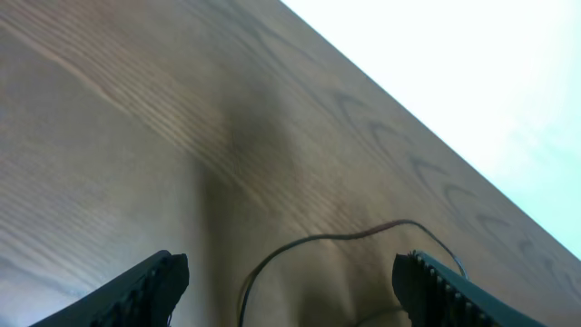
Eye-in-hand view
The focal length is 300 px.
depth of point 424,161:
58.6 cm
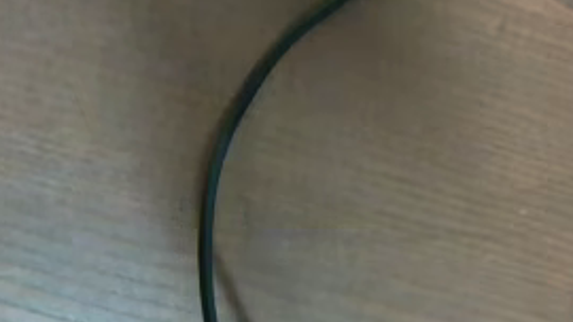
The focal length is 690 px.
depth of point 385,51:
27.6 cm
